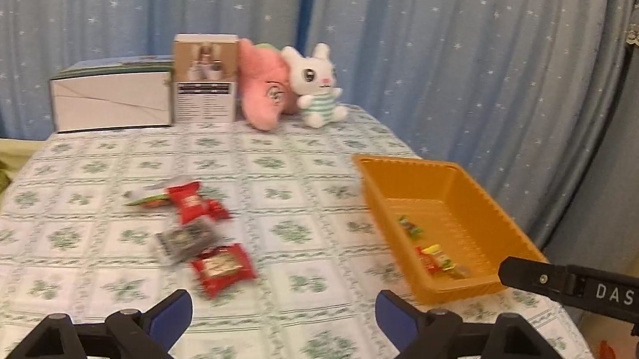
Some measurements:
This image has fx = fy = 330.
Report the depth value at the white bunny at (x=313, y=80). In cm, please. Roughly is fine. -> 65 cm
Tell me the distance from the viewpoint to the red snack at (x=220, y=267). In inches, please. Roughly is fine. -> 13 in
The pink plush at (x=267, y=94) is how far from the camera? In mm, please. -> 665 mm
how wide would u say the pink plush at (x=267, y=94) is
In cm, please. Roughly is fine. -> 11 cm
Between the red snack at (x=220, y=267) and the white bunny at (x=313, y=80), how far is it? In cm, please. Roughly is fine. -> 48 cm
